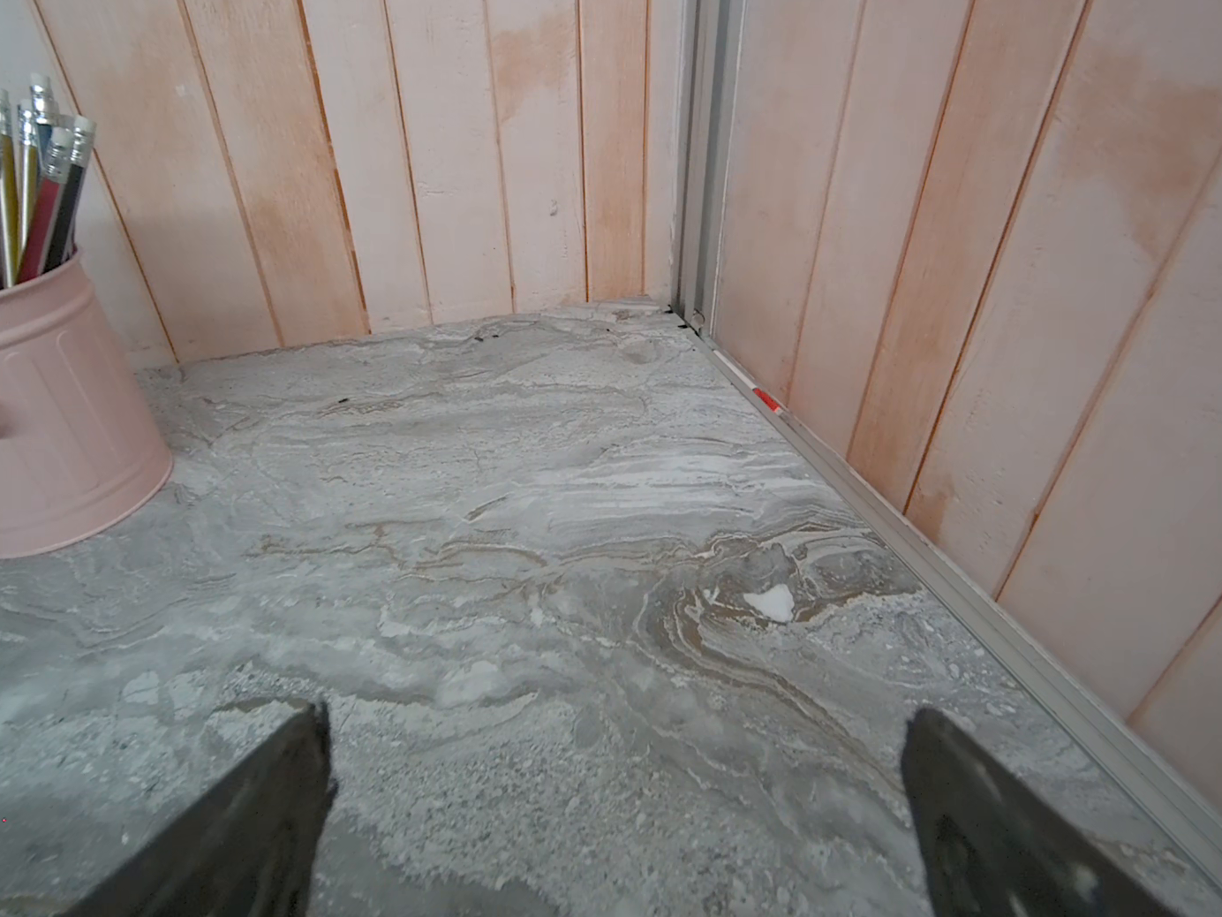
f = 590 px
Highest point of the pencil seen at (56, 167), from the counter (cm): 16
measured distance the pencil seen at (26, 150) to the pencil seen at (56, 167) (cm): 1
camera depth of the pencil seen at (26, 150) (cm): 24
